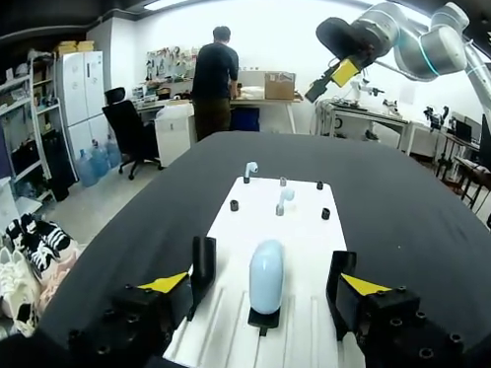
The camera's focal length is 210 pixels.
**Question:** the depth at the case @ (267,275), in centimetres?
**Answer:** 12.4 centimetres.

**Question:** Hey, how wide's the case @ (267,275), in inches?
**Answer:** 0.9 inches.

